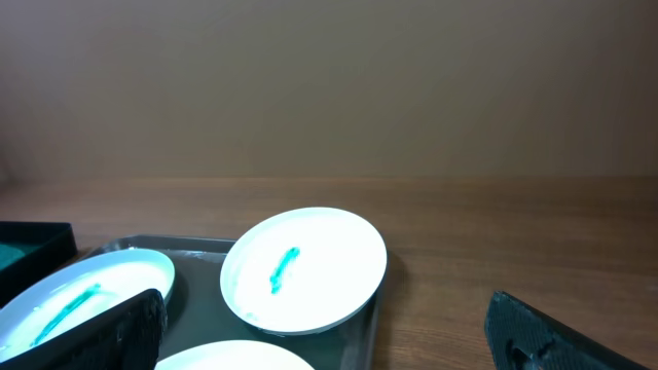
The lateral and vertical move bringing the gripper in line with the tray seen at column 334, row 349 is 1 cm right and 19 cm down.
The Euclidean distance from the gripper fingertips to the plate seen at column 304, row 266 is 30 cm.
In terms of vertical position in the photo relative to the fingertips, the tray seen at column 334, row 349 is further down.
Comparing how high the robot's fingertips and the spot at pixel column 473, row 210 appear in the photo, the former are lower.
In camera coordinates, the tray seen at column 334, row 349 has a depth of 29 cm.
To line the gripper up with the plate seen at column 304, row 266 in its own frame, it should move 3 cm left and 18 cm down.
